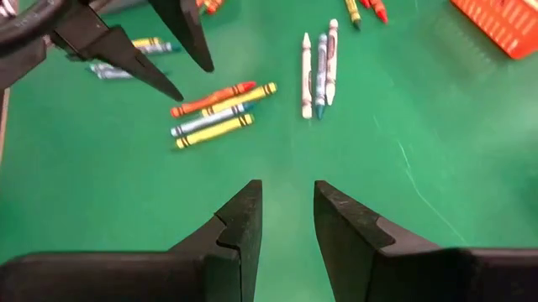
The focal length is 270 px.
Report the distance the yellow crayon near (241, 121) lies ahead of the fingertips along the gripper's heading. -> Looking down the gripper's axis, the fingertips are behind the yellow crayon near (241, 121) by 16.2 cm.
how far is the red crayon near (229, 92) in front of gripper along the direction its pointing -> Projected onto the approach axis, the distance from the fingertips to the red crayon near (229, 92) comes to 18.4 cm.
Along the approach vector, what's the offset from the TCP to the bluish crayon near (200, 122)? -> The approach depth from the fingertips to the bluish crayon near (200, 122) is about 16.9 cm.
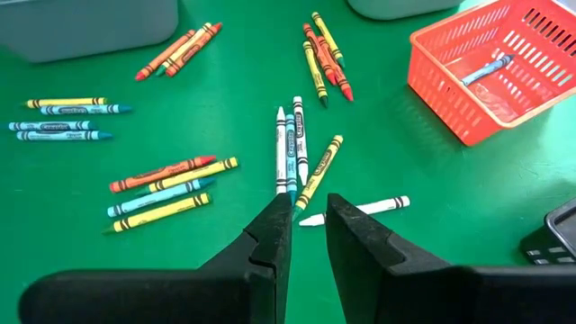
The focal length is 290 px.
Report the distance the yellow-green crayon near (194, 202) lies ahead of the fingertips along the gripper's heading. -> Looking down the gripper's axis, the fingertips are behind the yellow-green crayon near (194, 202) by 12.0 cm.
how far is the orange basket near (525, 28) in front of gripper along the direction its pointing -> Projected onto the approach axis, the distance from the fingertips to the orange basket comes to 23.3 cm.
